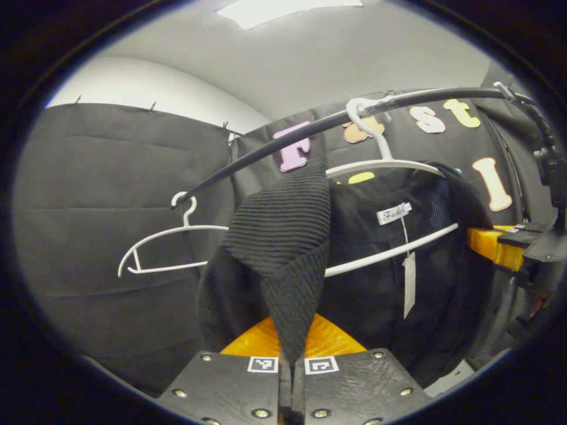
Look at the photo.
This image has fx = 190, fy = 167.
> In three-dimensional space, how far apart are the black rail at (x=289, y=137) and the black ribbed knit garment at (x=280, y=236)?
That's roughly 20.2 centimetres.
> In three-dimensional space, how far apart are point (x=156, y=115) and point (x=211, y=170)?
That's roughly 63.3 centimetres.
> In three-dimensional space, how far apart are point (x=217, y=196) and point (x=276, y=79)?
That's roughly 221.4 centimetres.
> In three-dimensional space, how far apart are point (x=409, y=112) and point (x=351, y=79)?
That's roughly 186.1 centimetres.
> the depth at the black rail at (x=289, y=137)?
It's about 25.2 centimetres away.
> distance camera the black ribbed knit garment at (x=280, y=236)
10.4 centimetres or so.
